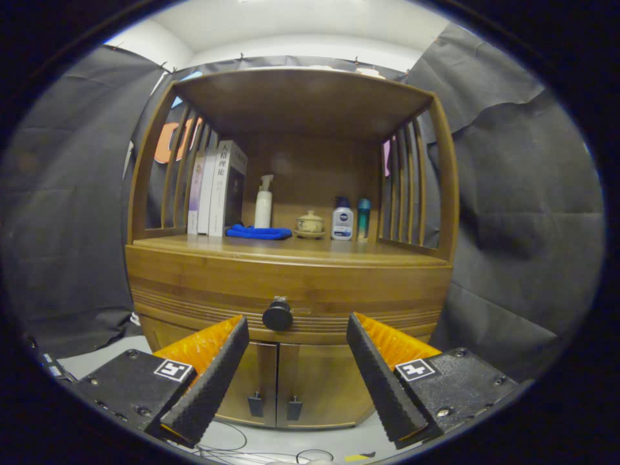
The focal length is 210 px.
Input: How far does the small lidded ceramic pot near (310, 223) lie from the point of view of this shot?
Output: 58.8cm
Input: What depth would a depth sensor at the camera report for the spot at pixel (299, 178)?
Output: 67.7cm
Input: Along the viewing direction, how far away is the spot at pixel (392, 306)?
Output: 27.1cm
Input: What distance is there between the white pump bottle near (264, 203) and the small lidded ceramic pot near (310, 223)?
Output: 15.5cm
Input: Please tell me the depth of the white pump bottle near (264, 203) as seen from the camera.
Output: 60.8cm
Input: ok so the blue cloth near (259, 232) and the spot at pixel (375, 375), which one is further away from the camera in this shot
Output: the blue cloth near (259, 232)
